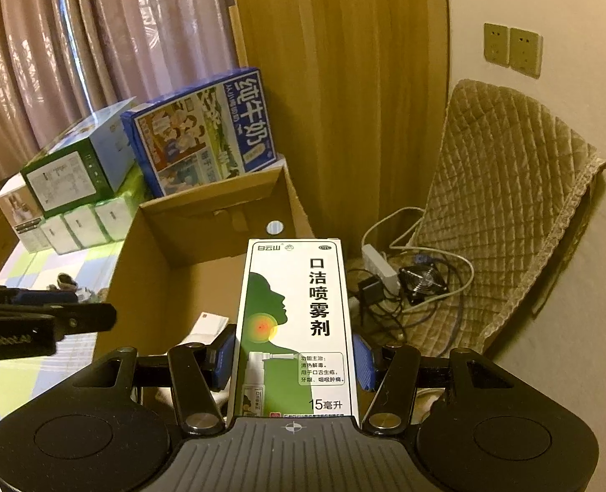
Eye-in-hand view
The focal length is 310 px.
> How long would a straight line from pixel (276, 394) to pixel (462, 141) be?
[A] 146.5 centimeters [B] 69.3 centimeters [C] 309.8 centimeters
[B] 69.3 centimeters
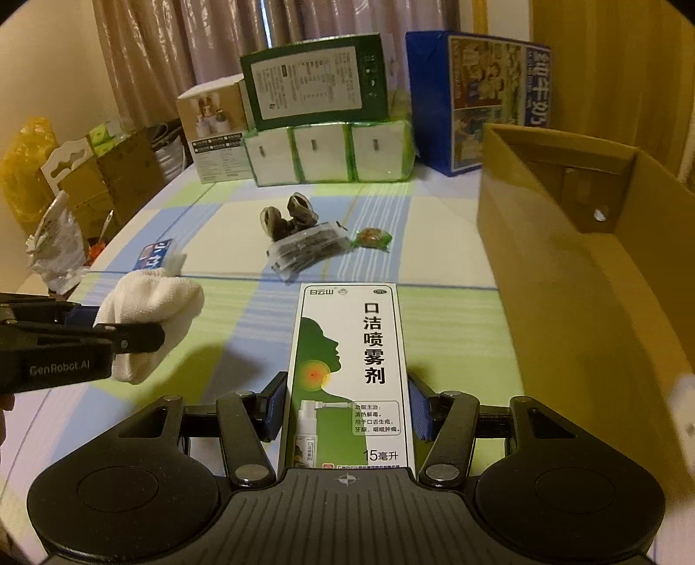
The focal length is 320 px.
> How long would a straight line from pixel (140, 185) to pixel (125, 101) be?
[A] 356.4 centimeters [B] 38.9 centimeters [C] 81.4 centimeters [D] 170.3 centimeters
[C] 81.4 centimeters
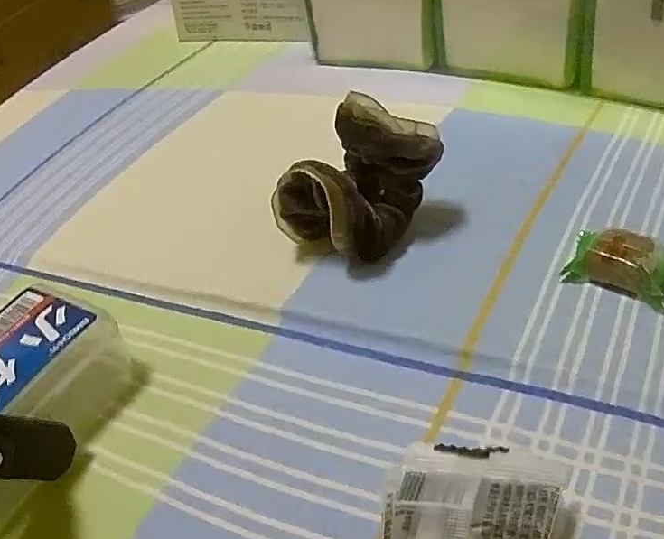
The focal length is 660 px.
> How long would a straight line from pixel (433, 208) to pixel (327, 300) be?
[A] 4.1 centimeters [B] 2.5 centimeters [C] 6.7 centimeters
[C] 6.7 centimeters
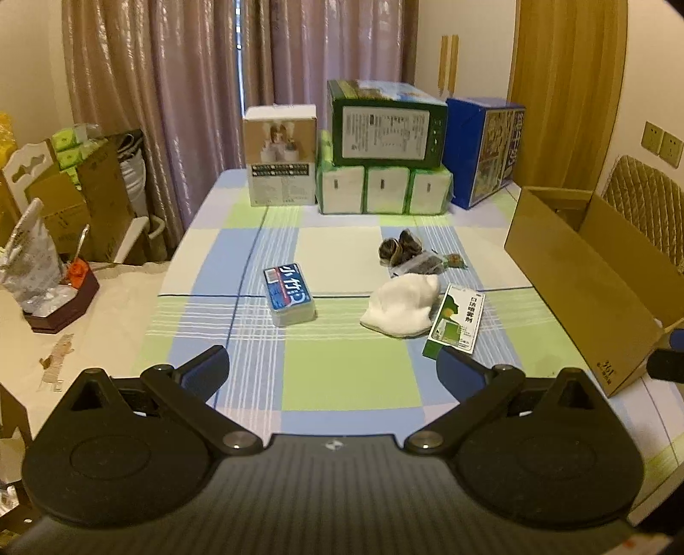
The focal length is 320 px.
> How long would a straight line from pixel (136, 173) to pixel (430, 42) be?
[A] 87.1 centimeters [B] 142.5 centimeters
[B] 142.5 centimeters
